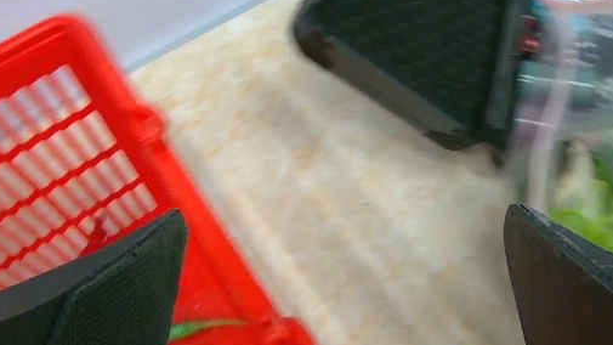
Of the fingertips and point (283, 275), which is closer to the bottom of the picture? Point (283, 275)
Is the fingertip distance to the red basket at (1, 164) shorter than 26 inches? Yes
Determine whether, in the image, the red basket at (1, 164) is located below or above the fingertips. Above
